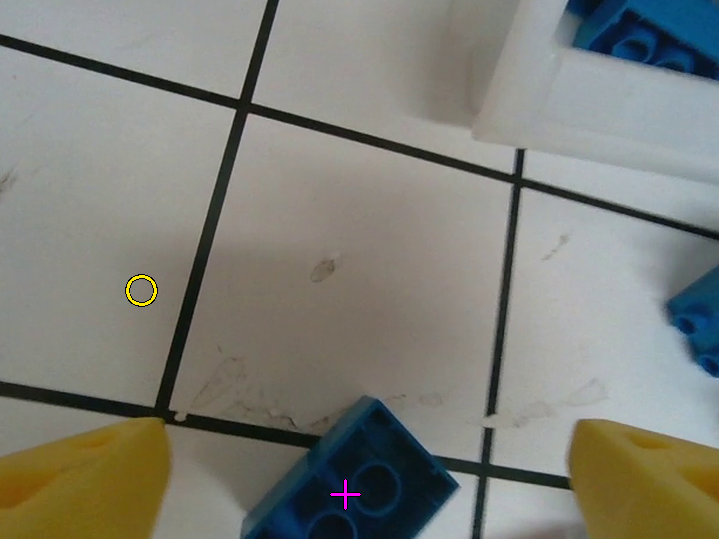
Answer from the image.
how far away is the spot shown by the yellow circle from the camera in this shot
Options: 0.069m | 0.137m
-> 0.137m
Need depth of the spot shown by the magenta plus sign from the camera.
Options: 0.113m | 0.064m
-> 0.113m
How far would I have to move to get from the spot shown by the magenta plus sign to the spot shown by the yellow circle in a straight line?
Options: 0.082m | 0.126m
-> 0.082m
